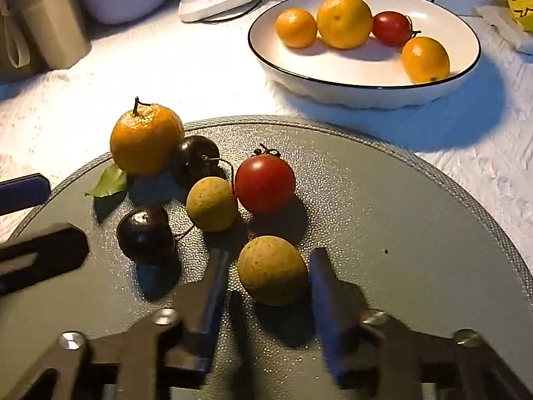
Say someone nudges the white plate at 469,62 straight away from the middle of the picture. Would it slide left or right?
right
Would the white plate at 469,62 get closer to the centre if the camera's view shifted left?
no
